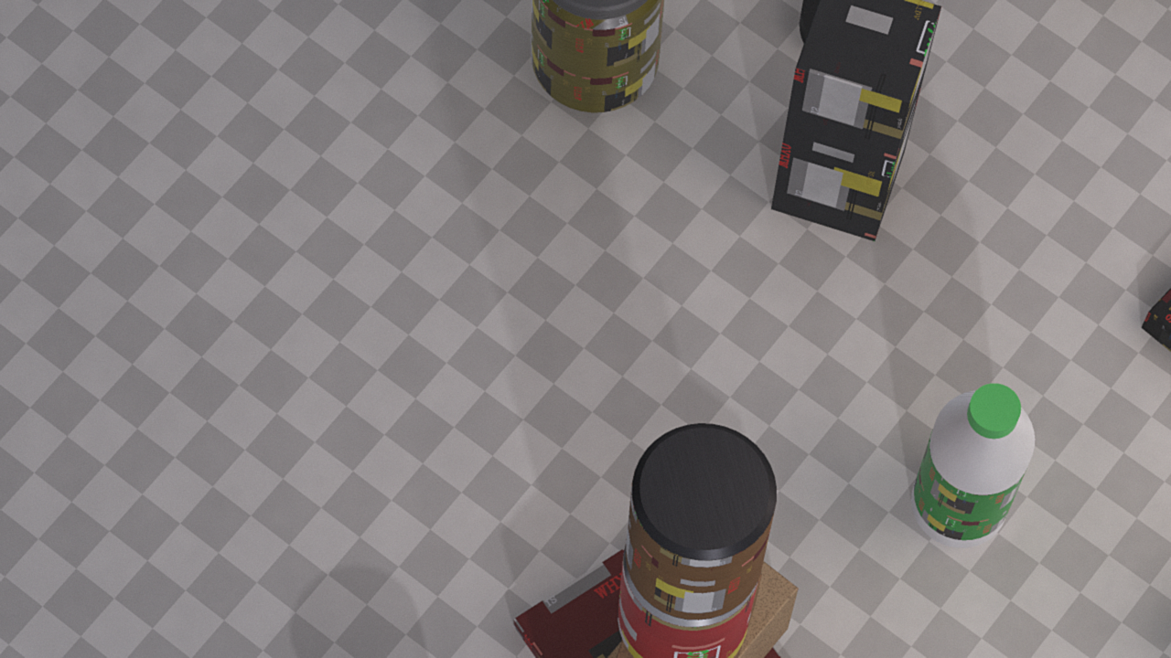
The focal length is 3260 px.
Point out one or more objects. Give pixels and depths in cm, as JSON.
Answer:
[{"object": "bottle", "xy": [972, 466], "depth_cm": 192.3}]

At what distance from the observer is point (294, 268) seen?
82.78 inches

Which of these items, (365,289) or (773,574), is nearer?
(773,574)

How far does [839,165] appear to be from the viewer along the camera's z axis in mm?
2034

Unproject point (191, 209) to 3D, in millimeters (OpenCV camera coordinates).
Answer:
(-256, -78, 2117)

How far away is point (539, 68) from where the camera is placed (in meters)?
2.131

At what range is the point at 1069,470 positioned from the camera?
6.759ft

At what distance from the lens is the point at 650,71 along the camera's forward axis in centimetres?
213.1

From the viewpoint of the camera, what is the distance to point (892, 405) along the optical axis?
207.5 cm

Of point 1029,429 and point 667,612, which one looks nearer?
point 667,612

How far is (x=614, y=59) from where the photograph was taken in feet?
6.807

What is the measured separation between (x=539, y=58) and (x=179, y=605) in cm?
42.4

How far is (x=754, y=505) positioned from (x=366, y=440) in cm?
46.8

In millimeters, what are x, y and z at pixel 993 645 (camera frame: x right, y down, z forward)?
(253, 196, 2015)

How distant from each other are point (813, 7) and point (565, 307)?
266mm

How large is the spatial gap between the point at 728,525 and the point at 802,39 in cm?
60.6

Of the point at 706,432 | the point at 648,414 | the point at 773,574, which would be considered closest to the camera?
the point at 706,432

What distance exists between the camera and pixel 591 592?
6.584 feet
